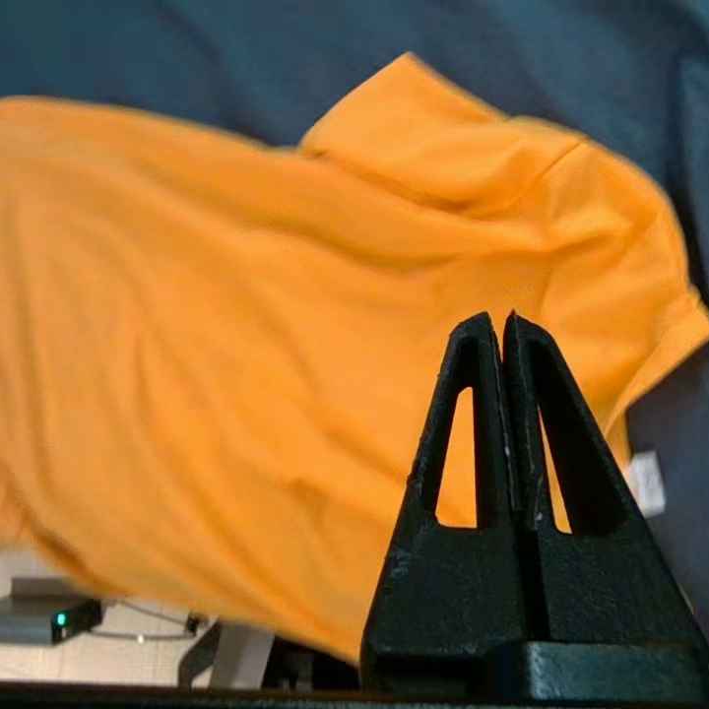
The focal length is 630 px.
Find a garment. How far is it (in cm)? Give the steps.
Pixel: (205, 324)
Endpoints: (275, 147), (317, 643)
Apparent span = sqrt((317 - 275)**2 + (643 - 147)**2) = 498 px
True span ~ 28.9 cm
Depth = focal length * true span / apparent span = 630 * 28.9 / 498 = 36.6 cm
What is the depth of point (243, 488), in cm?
36.9
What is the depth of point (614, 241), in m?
0.305
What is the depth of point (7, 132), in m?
0.438
